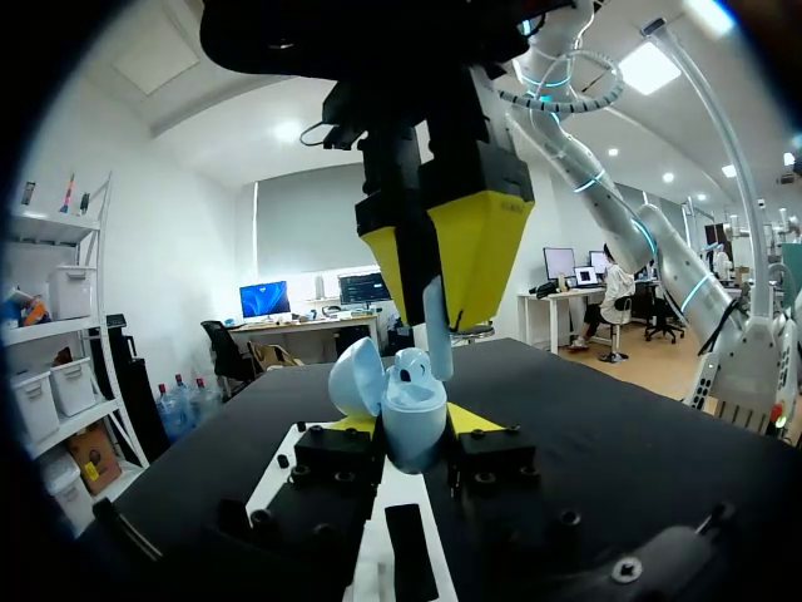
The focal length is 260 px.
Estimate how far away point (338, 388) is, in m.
0.089
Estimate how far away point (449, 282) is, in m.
0.070
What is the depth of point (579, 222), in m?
2.715
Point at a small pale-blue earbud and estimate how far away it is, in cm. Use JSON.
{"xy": [436, 329], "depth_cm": 8.0}
